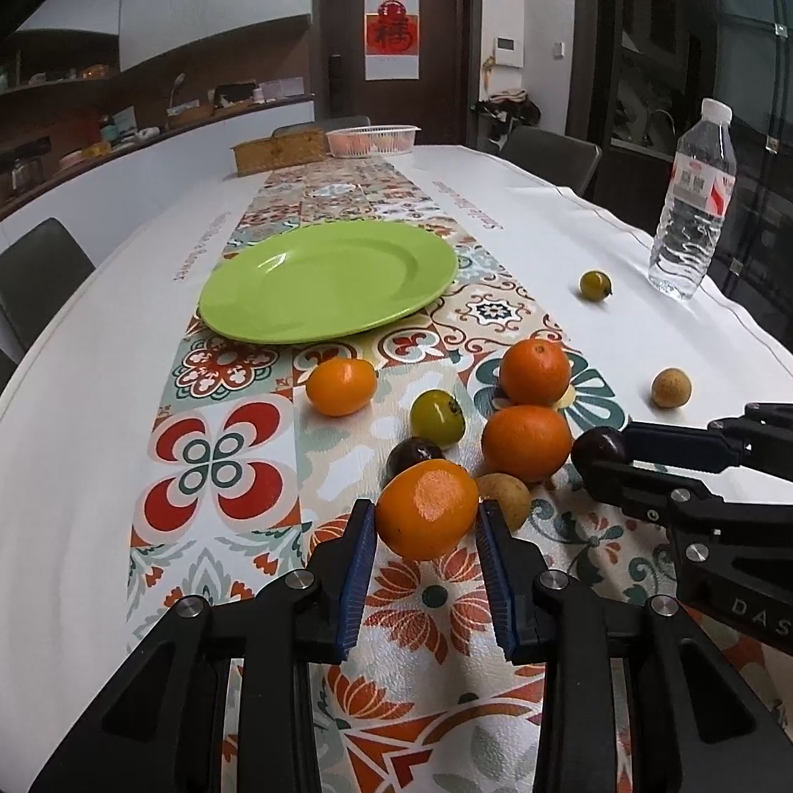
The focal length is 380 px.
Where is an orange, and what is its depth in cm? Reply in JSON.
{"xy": [427, 510], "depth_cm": 10.7}
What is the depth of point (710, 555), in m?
0.075
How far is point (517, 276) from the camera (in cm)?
31.6
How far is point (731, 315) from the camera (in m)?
0.310
